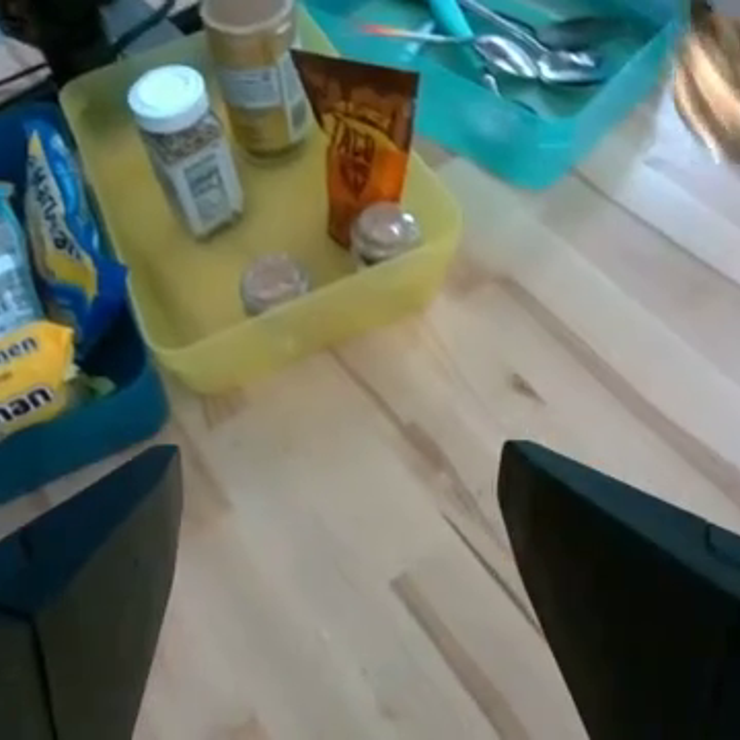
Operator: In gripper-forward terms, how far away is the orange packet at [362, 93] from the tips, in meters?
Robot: Still 0.294 meters.
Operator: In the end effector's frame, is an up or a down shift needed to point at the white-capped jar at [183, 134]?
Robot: It's up.
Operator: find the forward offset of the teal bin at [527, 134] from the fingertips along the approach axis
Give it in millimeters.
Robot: That'd be 341 millimeters.
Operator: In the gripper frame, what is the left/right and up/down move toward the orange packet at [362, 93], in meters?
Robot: Shift 0.027 meters right and 0.066 meters up.
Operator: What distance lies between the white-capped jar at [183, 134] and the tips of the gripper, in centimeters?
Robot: That's about 32.1 centimeters.
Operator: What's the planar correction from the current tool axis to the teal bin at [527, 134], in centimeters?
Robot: Shift 13.4 centimeters right and 4.4 centimeters up.
